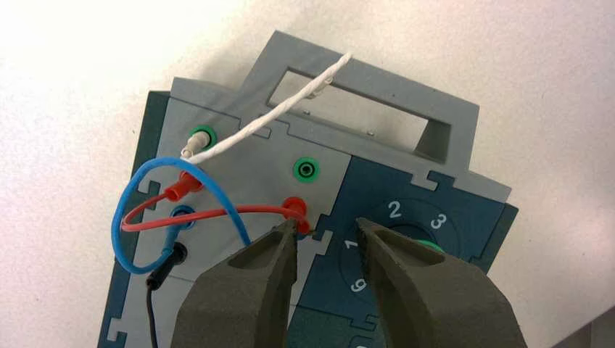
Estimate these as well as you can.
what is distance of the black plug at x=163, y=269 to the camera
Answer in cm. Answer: I'd estimate 15.6cm.
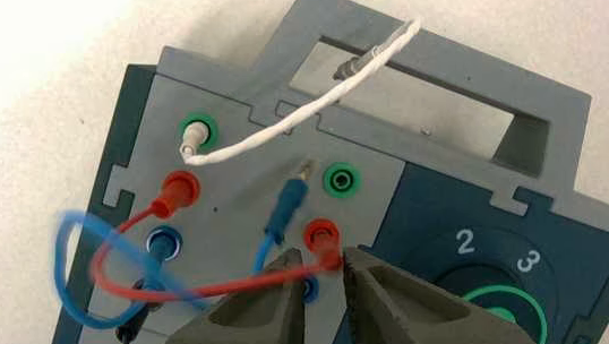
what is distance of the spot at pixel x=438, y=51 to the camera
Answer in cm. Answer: I'd estimate 18.2cm.
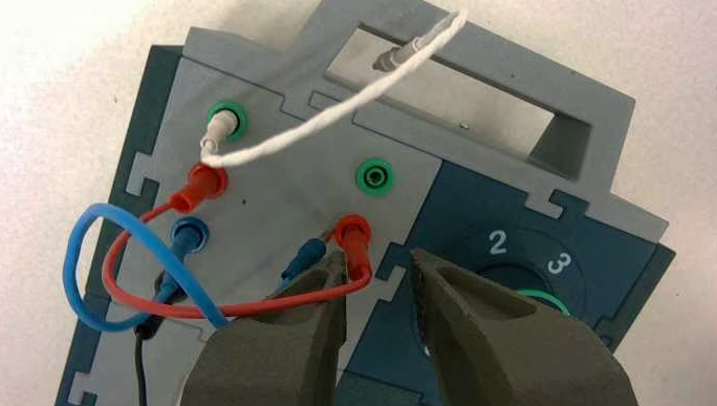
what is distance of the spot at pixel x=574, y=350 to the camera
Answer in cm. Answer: I'd estimate 7.6cm.
